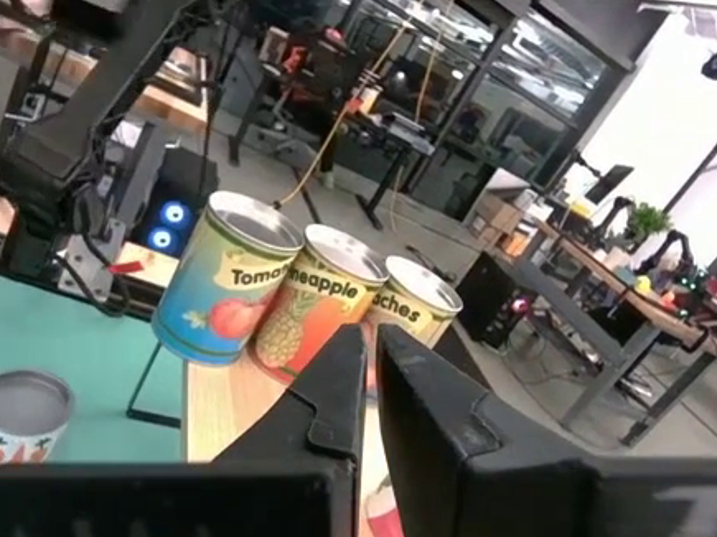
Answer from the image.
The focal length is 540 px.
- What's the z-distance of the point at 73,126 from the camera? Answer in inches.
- 19.1in
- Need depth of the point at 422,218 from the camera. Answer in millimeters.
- 4966mm
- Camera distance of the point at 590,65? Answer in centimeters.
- 450.3cm
